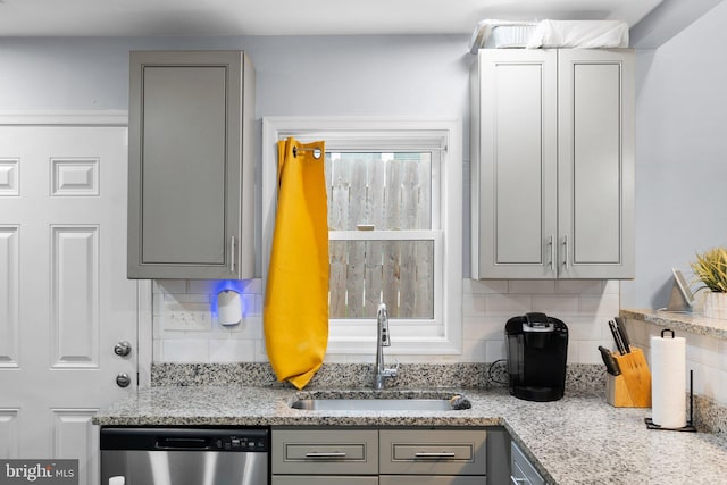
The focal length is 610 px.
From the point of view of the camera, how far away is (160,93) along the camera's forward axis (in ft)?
8.39

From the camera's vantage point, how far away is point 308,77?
2.87m

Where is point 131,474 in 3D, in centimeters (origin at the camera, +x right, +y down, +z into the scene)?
(-88, 88, 230)

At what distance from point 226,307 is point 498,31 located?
1696mm

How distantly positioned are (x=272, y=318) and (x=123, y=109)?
121 centimetres

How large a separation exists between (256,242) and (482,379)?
123 cm

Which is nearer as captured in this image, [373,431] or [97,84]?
[373,431]

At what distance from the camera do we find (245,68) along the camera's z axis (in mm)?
2625

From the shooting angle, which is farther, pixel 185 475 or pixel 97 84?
pixel 97 84

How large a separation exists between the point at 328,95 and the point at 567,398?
68.1 inches

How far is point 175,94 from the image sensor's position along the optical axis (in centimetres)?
255

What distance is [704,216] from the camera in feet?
9.05

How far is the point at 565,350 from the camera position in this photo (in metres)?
2.57

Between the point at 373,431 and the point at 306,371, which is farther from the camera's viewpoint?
the point at 306,371

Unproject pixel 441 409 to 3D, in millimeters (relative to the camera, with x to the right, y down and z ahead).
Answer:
(344, 739, 2689)

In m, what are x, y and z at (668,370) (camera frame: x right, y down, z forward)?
(1.06, 0.45, 2.12)

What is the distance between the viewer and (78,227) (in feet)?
9.34

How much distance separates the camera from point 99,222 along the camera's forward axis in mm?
2846

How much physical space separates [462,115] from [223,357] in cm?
159

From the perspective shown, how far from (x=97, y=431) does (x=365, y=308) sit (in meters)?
1.37

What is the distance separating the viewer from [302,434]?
2.30 m
